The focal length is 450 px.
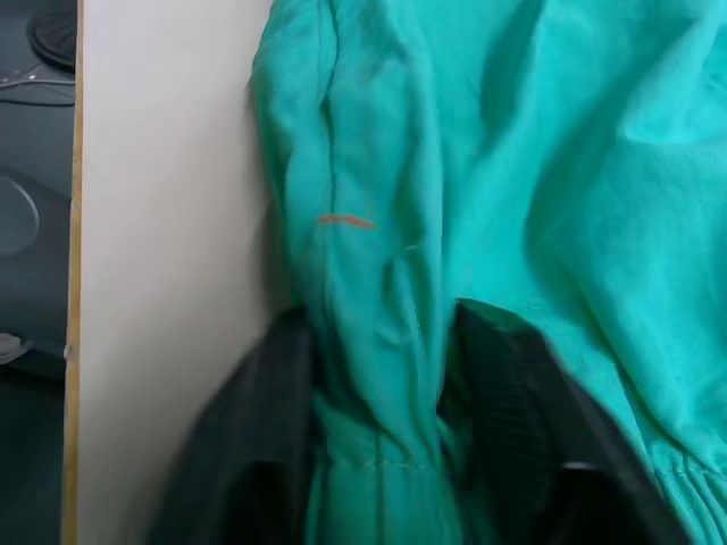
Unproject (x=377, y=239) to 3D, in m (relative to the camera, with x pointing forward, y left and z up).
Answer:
(0.087, -0.002, 0.006)

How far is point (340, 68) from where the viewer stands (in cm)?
10.4

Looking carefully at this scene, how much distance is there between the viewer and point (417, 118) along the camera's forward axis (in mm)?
98

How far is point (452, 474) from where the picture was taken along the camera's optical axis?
76mm

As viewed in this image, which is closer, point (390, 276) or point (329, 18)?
point (390, 276)

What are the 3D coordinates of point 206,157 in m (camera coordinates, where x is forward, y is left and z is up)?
(0.116, 0.042, 0.030)

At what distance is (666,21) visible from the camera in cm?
12.2

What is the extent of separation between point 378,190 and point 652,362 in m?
0.07

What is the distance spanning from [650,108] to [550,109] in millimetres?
23

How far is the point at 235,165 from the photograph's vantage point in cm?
11.6

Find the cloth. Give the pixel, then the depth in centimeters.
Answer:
[381,285], 8.3 centimeters

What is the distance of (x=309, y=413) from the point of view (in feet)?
0.24

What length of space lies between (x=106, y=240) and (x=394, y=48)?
81mm

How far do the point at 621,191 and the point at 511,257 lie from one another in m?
0.03

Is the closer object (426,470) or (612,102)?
(426,470)

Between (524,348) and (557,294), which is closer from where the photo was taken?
(524,348)

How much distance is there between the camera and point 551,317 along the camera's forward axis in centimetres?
10.2

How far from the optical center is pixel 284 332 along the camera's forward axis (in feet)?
0.26
